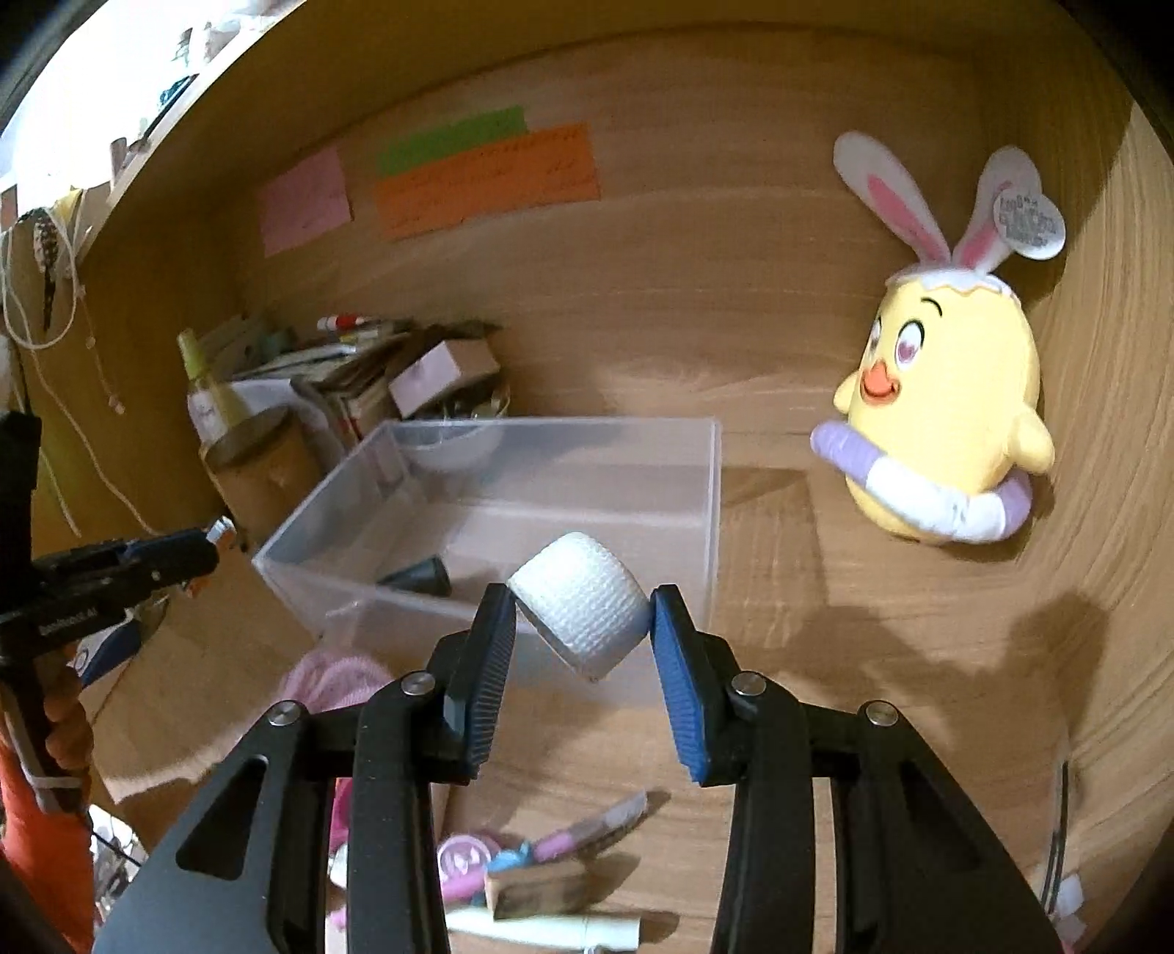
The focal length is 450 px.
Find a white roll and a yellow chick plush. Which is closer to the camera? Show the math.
White roll: at (580, 597), depth ≈ 10.2 cm
Yellow chick plush: at (939, 398), depth ≈ 18.1 cm
Comparison: 10.2 < 18.1
Closer to the camera: white roll
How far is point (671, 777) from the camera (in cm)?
17.4
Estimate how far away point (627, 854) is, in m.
0.146
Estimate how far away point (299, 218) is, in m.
0.346
